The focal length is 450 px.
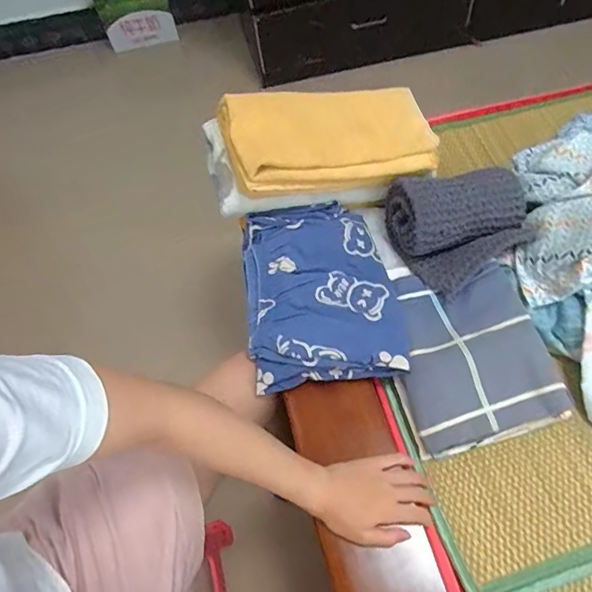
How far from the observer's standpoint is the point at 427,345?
0.581 meters

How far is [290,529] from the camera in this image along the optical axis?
0.992 m

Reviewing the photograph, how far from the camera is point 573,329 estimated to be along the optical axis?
586 millimetres

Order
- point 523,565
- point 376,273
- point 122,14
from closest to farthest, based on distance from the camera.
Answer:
point 523,565, point 376,273, point 122,14

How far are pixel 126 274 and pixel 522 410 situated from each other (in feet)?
2.595

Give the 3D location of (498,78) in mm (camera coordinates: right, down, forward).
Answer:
(884, -950, 1930)

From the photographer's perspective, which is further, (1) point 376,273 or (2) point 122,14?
(2) point 122,14

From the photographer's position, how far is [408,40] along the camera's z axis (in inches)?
66.66

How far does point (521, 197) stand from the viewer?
647 mm

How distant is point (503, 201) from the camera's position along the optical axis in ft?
2.095

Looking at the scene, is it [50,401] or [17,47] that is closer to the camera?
[50,401]

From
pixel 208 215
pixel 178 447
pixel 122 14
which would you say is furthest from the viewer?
pixel 122 14

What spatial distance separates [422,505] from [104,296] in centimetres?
74.8

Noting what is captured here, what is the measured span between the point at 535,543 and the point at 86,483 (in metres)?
0.512

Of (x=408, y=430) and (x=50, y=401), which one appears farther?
(x=408, y=430)

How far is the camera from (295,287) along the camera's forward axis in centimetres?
62.4

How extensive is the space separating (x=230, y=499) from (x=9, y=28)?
167.1 centimetres

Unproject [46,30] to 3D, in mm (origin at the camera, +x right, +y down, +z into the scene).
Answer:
(-876, -933, 1646)

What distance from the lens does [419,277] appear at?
658 mm

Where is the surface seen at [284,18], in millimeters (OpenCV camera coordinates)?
(-37, -928, 1524)

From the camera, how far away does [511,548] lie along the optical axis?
508 millimetres

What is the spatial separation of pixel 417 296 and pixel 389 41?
4.609ft

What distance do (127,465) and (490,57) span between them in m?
2.063
